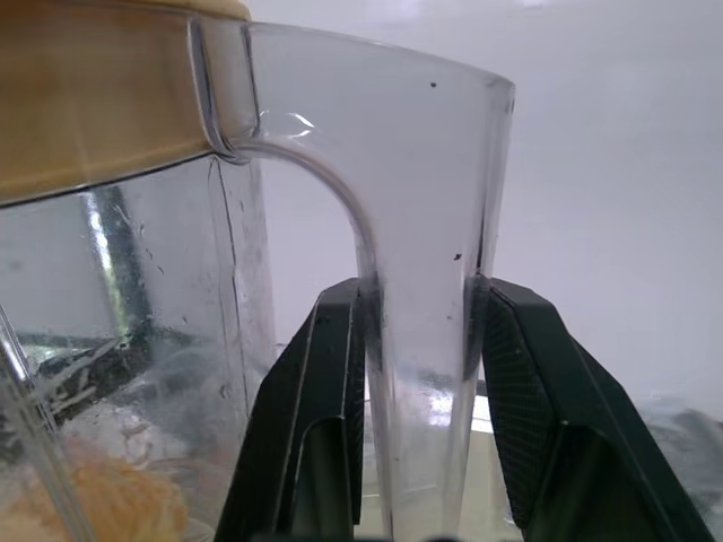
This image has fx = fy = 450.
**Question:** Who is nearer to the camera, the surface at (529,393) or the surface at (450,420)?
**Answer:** The surface at (529,393)

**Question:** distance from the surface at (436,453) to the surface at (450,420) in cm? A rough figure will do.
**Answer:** Roughly 1cm

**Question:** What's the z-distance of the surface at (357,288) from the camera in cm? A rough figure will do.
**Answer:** Roughly 8cm

